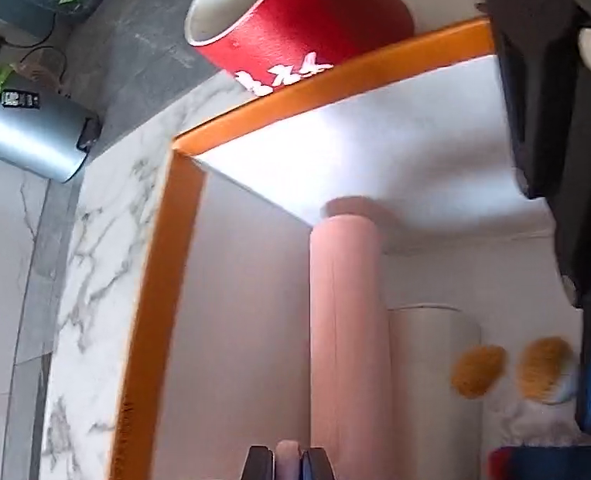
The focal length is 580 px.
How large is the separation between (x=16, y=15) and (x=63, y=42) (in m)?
0.245

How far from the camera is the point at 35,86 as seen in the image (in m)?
1.493

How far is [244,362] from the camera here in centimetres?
19.1

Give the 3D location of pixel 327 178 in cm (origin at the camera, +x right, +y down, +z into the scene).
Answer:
(1.1, -2.1, 19.8)

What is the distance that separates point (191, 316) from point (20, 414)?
1.422 meters

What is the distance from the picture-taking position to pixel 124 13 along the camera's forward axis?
1.878m

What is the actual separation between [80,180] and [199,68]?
0.527 metres

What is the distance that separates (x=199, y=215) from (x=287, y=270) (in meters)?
0.042

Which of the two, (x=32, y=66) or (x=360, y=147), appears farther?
(x=32, y=66)

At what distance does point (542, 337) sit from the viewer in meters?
0.168

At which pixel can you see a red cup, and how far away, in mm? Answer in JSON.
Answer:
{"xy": [297, 17], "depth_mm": 235}

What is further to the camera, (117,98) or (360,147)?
(117,98)

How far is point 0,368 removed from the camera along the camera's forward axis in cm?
143.1

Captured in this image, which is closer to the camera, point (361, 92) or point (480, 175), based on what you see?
point (361, 92)

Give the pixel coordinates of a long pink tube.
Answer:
(347, 311)

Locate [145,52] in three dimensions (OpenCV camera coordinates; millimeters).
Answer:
(-424, -551, 1573)

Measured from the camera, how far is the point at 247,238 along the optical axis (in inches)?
7.98

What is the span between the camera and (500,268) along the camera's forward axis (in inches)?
7.38

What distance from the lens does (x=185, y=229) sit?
184 millimetres

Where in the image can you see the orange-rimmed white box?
[165,287]
